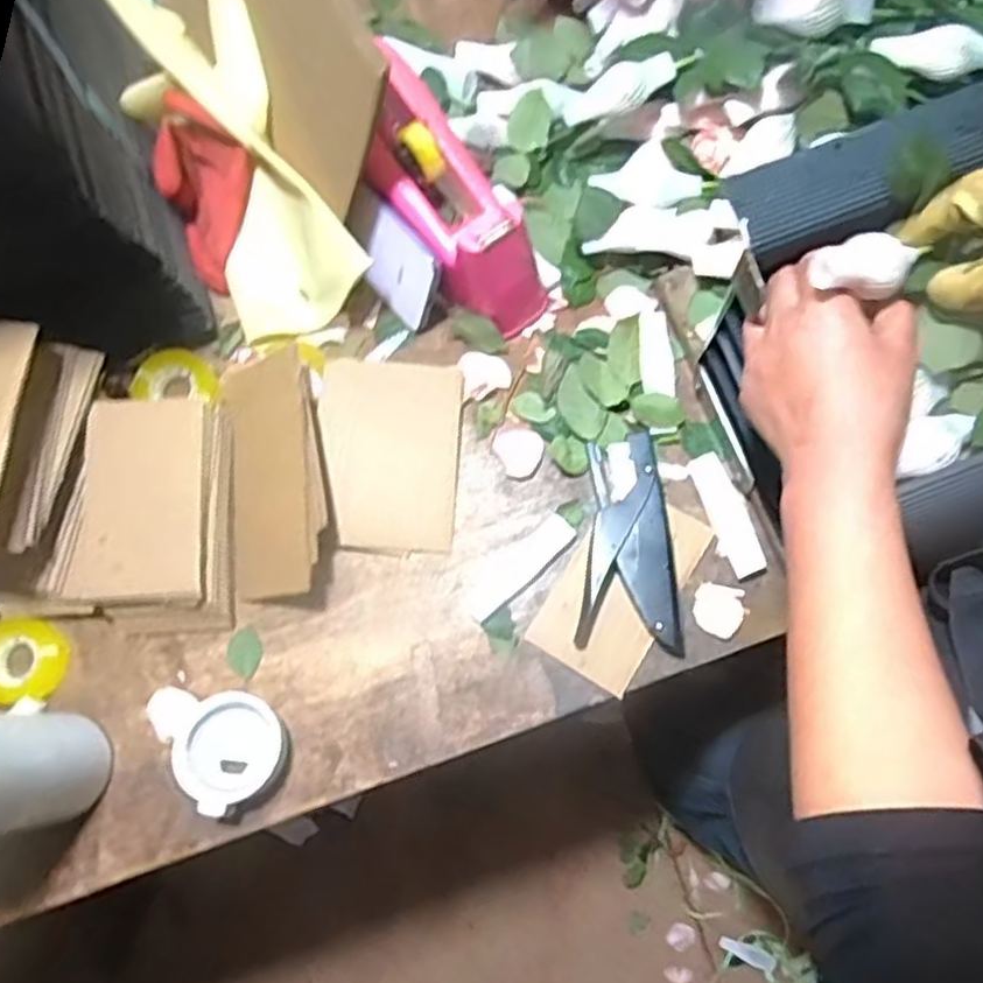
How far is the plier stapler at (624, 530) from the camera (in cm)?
56.6
